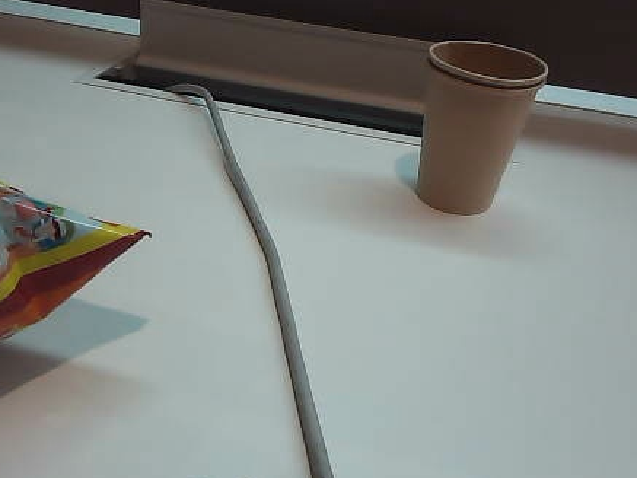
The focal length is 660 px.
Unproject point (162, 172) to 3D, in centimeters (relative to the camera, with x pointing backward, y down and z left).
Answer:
(-46.8, -4.7, 11.1)

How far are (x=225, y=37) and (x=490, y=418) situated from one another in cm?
48.5

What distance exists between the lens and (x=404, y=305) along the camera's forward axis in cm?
36.6

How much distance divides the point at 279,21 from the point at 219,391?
0.441 meters

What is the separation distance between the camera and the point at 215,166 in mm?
486

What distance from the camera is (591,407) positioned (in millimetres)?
315

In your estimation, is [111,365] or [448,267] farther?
[448,267]

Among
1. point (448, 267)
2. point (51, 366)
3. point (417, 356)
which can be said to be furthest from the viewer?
point (448, 267)

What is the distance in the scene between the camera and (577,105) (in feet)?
2.181

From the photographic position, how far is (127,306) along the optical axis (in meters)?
0.340

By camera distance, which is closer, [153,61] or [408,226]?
[408,226]

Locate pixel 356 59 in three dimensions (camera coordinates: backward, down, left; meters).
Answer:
(-0.636, -0.172, -0.036)

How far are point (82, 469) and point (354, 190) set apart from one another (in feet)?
0.921

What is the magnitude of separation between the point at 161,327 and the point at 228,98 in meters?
0.328

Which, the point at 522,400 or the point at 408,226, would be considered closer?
the point at 522,400

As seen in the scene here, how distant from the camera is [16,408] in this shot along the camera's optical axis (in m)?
0.276

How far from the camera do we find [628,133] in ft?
2.049

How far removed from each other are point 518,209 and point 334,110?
205 mm

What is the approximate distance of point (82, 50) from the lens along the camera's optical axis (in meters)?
0.677

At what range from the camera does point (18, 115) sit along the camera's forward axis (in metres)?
0.527

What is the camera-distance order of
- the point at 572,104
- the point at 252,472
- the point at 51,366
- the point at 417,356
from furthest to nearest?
the point at 572,104
the point at 417,356
the point at 51,366
the point at 252,472

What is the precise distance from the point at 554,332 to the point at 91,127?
373 mm

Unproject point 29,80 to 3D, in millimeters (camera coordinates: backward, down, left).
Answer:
(-592, -143, 261)
